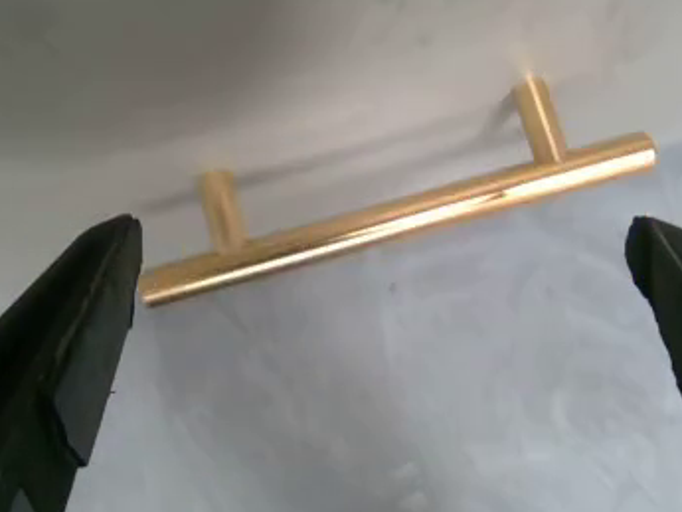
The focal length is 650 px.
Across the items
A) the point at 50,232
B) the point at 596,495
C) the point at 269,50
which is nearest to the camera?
the point at 269,50

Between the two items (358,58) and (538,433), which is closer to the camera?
(358,58)

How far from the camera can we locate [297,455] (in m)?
0.67

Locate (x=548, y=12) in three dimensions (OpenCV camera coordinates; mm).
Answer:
(75, -89, 231)

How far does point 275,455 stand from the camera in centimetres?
67.3

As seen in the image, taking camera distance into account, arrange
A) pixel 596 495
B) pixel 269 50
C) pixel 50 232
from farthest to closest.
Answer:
pixel 596 495 → pixel 50 232 → pixel 269 50

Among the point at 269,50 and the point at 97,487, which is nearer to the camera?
the point at 269,50

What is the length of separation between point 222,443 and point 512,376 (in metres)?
0.31

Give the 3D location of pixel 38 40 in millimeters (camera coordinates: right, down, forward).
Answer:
(-76, -54, 159)

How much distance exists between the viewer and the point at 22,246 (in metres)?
0.30

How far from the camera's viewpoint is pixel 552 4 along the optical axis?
228mm

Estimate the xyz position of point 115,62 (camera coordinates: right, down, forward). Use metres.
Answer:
(-0.063, -0.055, 0.179)

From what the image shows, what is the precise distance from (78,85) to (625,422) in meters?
0.63

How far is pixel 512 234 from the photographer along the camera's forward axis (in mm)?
648

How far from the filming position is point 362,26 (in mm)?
203

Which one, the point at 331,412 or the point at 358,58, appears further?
the point at 331,412

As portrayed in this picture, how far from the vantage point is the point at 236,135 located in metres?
0.25

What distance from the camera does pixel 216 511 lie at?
2.205ft

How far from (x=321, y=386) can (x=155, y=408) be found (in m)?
0.18

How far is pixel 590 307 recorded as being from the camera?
2.173 feet

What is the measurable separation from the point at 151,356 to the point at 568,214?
451mm

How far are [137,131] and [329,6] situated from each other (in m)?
0.08

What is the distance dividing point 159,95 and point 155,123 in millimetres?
19
